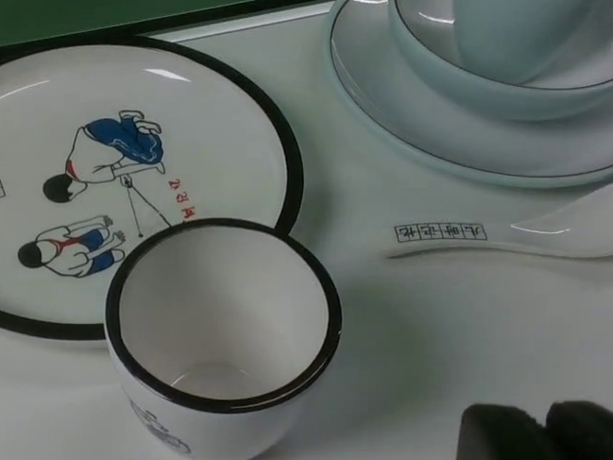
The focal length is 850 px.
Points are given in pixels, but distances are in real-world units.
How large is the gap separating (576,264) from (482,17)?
4.89 inches

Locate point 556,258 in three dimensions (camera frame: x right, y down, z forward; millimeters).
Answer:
(112, 13, 402)

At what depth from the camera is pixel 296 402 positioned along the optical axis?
0.861 feet

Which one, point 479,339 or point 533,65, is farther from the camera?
point 533,65

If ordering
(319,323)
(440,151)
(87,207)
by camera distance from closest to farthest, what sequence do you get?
(319,323)
(87,207)
(440,151)

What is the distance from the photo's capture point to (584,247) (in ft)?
1.30

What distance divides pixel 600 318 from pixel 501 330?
4.5 cm

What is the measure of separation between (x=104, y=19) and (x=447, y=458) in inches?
11.81

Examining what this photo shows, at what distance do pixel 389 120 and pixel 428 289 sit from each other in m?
0.10

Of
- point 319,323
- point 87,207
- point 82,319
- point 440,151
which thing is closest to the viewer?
point 319,323

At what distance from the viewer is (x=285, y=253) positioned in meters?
0.29

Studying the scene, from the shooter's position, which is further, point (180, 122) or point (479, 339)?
point (180, 122)

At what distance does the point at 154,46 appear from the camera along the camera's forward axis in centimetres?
43.1

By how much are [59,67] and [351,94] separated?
0.484ft

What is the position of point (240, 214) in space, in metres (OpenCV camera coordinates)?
(-0.030, -0.007, 0.387)

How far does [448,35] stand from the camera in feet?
1.50

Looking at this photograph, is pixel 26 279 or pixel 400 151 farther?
pixel 400 151

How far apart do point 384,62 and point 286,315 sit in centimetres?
20.7

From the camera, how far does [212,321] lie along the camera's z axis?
1.026 feet

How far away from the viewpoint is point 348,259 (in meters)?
0.39

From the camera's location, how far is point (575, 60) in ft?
1.45

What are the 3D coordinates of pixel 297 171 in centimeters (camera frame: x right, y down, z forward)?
(-0.4, -2.7, 39.1)

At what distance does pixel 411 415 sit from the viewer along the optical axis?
340mm
